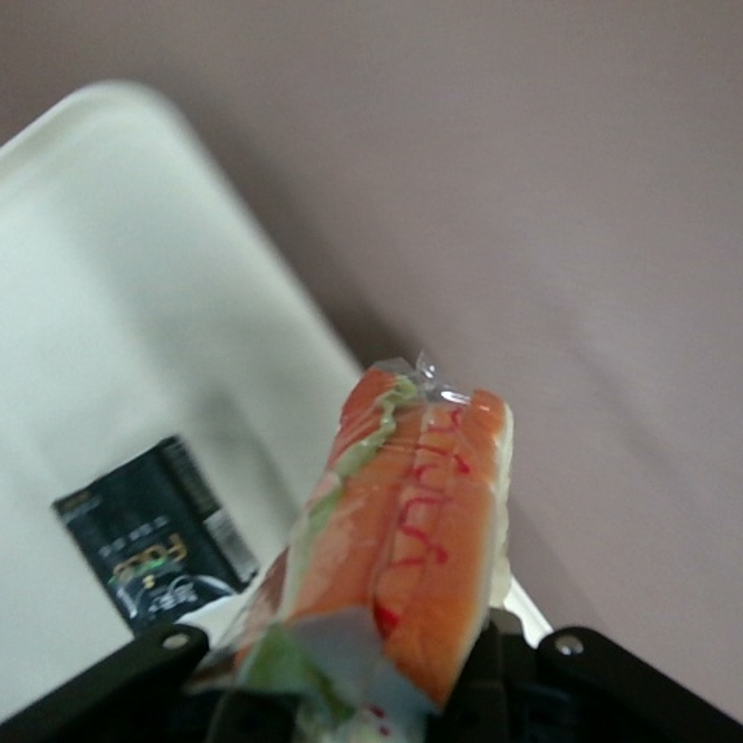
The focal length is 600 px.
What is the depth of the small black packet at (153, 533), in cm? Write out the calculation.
Real span ≈ 6.8 cm
Opposite edges: (114, 470), (198, 607)
Span in pixels = √((198 - 114)² + (607 - 470)²) = 161 px
Depth = focal length × real span / span in pixels = 600 × 6.8 / 161 = 25.3 cm
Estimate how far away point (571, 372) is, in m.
0.28
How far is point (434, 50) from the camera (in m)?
0.27
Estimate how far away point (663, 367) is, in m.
0.28
